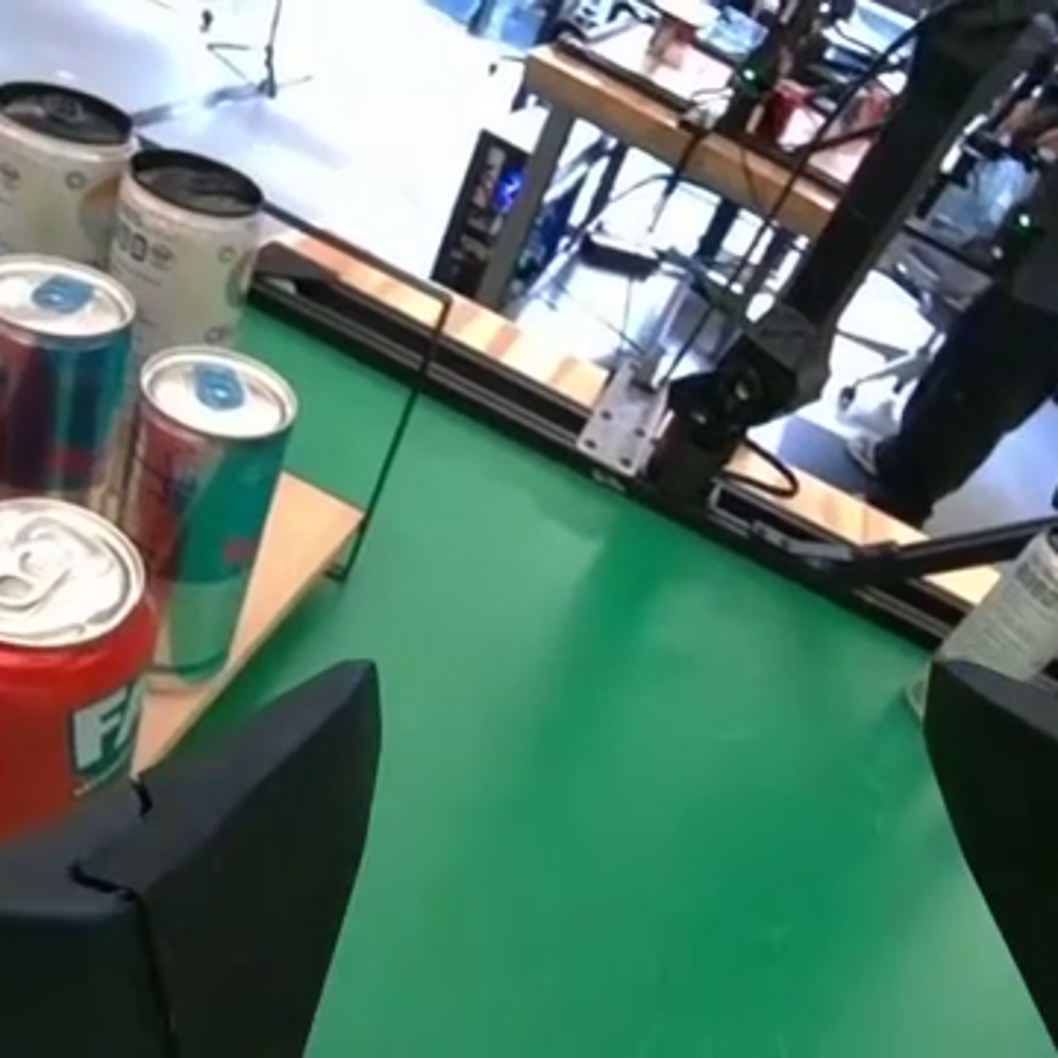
1. Tapping the blue-and-silver Red Bull can at <51, 312> on its right side as the camera sees it: will that move the blue-and-silver Red Bull can at <51, 312> away from the blue-tabbed can at <216, 415>? Format: JSON
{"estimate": "yes"}
2. Which side of the blue-and-silver Red Bull can at <51, 312>, left or right from the camera's view, can a gripper come in from sideways with no risk of bumping the blue-tabbed can at <216, 415>? Format: JSON
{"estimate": "left"}
